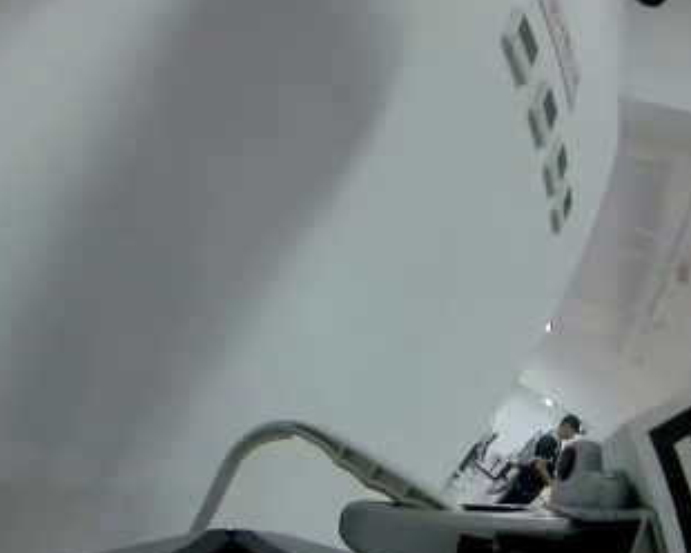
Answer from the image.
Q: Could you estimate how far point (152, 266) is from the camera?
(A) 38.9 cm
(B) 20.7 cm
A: B
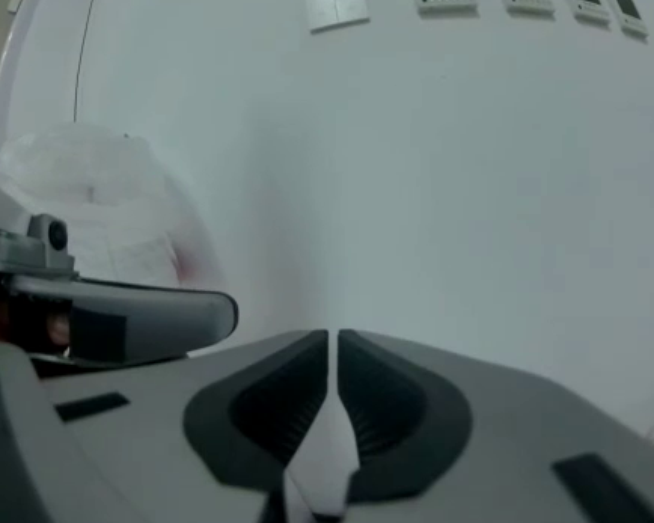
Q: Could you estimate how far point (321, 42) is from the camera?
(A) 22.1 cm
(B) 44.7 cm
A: A
